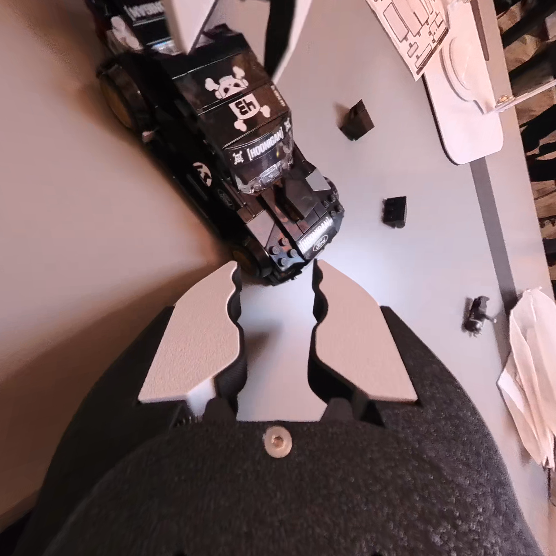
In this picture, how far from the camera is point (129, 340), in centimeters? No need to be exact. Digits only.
12

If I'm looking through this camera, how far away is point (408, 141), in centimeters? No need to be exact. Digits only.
24

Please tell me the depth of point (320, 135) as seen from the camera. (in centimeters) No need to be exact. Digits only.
19

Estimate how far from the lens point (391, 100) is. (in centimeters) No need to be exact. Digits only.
23

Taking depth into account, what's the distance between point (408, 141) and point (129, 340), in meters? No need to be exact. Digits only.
0.30

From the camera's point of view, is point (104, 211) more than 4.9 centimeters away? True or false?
True

